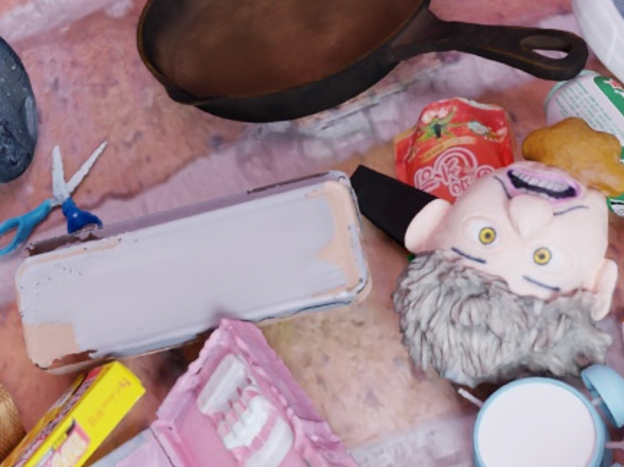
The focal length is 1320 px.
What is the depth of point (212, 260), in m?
0.774
